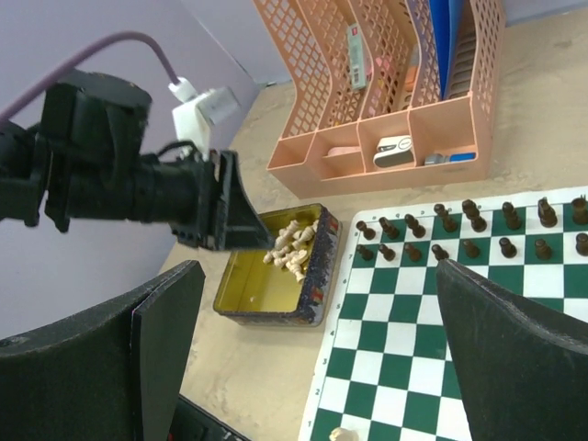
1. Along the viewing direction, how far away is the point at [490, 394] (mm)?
The range from the camera to the point at [490, 394] is 98 mm.
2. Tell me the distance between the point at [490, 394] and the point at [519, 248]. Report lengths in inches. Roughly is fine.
The distance separating the point at [490, 394] and the point at [519, 248] is roughly 15 in.
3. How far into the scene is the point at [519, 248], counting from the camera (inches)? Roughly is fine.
From where the picture was taken, the point at [519, 248] is about 17 in away.
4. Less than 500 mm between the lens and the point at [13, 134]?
Yes.
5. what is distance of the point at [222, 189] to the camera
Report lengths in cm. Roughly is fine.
The point at [222, 189] sits 39 cm from the camera.
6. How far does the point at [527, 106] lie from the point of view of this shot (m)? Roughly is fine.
The point at [527, 106] appears at a camera distance of 0.51 m.
